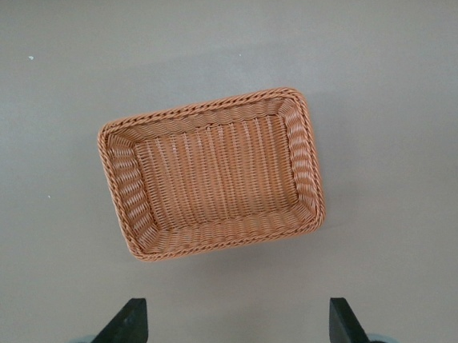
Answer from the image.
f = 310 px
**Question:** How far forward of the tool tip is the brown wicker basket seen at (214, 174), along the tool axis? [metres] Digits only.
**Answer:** 0.403

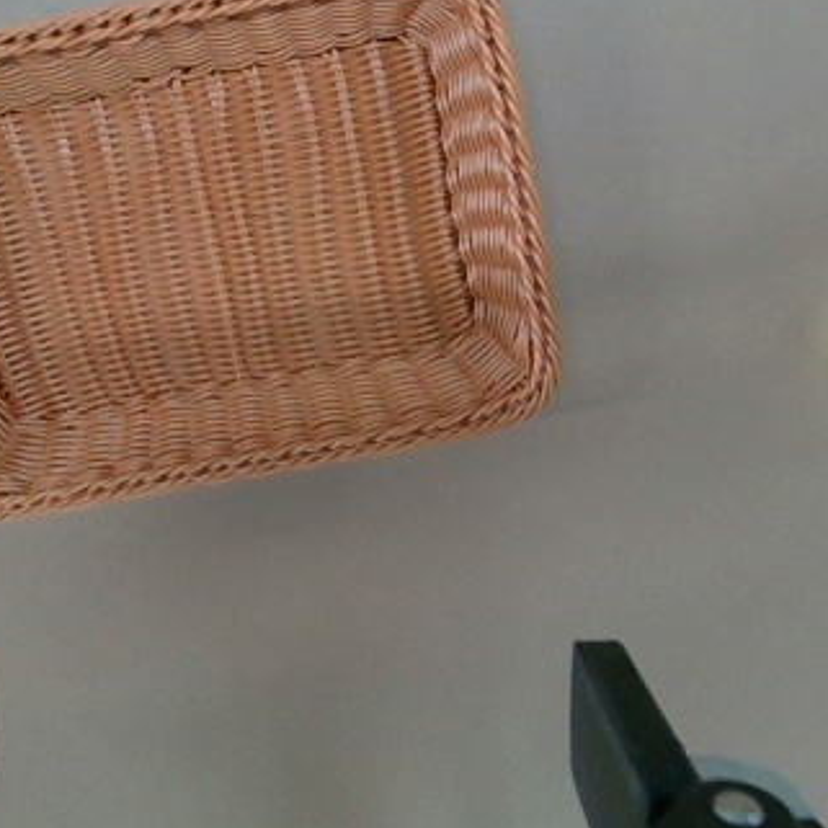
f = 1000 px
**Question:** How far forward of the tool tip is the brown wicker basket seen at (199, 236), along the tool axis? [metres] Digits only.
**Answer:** 0.391

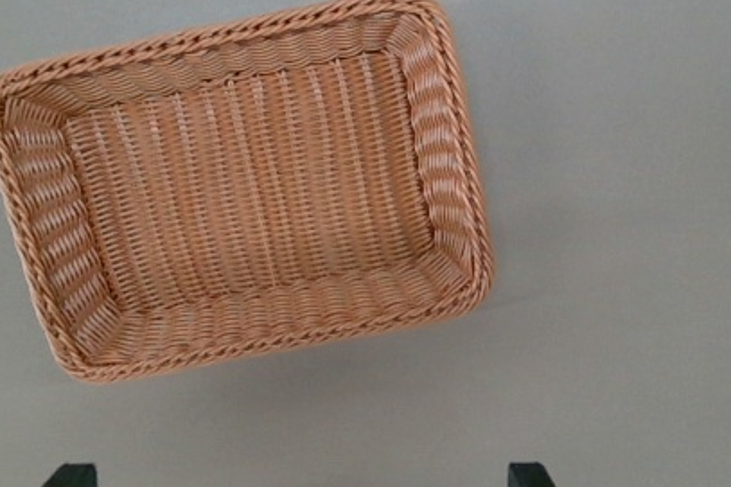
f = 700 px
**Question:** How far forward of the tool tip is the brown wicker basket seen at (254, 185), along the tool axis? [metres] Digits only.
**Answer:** 0.403

